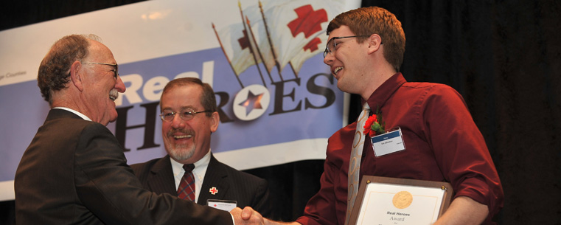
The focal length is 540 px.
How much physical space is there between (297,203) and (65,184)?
79.7 inches

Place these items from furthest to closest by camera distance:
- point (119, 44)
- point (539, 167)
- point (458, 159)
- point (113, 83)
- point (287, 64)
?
point (119, 44) > point (287, 64) > point (539, 167) > point (113, 83) > point (458, 159)

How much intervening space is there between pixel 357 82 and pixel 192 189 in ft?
4.42

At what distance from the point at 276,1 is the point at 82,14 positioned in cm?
189

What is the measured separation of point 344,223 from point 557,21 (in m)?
2.04

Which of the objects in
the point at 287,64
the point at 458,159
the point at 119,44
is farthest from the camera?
the point at 119,44

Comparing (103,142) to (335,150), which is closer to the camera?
(103,142)

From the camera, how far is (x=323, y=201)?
2.64 metres

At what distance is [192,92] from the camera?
3.61m

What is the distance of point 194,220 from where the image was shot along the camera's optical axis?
2289 millimetres

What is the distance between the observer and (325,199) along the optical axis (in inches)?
104

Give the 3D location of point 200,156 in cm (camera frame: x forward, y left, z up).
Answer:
(350, 52, -28)

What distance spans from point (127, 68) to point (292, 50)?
4.97 ft

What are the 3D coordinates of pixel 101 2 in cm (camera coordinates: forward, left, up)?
(499, 166, 102)

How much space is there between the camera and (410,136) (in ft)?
7.34

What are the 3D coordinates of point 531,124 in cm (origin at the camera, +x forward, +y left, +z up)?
(329, -154, -7)

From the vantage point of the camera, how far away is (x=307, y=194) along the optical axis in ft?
12.6

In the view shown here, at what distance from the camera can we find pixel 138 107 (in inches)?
173

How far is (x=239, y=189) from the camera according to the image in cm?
337

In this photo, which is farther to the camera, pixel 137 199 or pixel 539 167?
pixel 539 167

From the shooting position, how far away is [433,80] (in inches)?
142

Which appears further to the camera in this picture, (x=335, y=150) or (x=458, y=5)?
(x=458, y=5)

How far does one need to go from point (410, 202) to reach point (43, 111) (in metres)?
3.66
